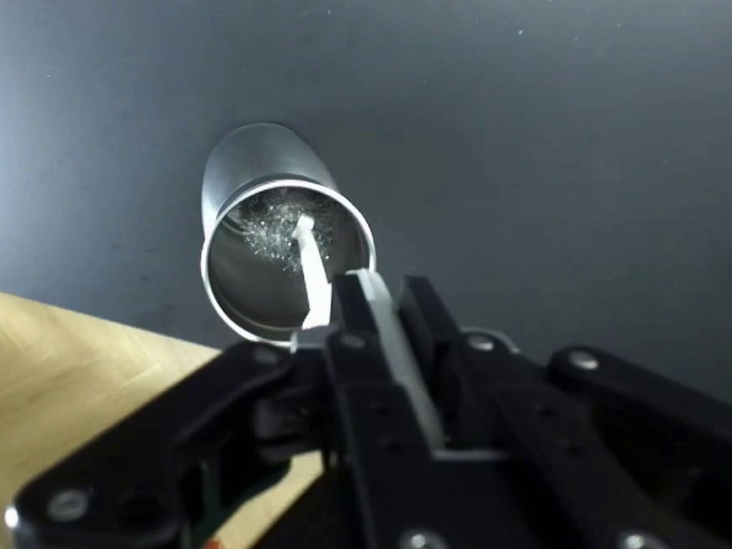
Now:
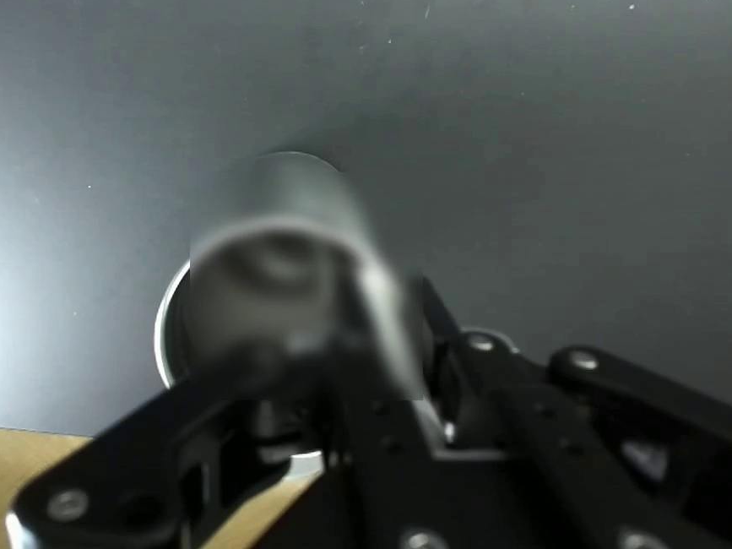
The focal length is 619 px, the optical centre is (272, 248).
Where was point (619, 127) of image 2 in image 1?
[490, 126]
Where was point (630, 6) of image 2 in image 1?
[519, 31]
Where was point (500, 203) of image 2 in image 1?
[387, 166]
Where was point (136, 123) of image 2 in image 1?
[100, 30]
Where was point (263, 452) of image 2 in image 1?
on the gripper
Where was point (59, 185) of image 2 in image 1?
[20, 69]
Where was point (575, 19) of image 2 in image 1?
[476, 32]
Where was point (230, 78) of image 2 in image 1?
[190, 10]
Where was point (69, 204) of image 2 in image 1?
[26, 88]
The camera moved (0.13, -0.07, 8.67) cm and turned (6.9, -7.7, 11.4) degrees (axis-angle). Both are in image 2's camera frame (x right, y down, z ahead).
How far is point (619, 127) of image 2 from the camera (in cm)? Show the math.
In image 1: (490, 126)
Lens distortion: small
Corrected for the turn = (490, 126) rotated by (-6.9, 7.7, -11.4) degrees = (560, 147)
Disparity in x = 560 - 619 = -59 px
Pixels from centre = 560 - 272 = 288 px
Depth = (focal length * move right - pixels from centre * move ahead) / disparity = (619 * 0.13 - 288 * 8.67) / (-59) = (80.47 - 2496.96) / (-59) = -2416.49 / (-59) = 41.0 cm
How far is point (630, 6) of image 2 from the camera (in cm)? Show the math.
In image 1: (519, 31)
Lens distortion: small
Corrected for the turn = (519, 31) rotated by (-6.9, 7.7, -11.4) degrees = (566, 48)
Disparity in x = 566 - 630 = -64 px
Pixels from centre = 566 - 272 = 294 px
Depth = (focal length * move right - pixels from centre * move ahead) / disparity = (619 * 0.13 - 294 * 8.67) / (-64) = (80.47 - 2548.98) / (-64) = -2468.51 / (-64) = 38.6 cm
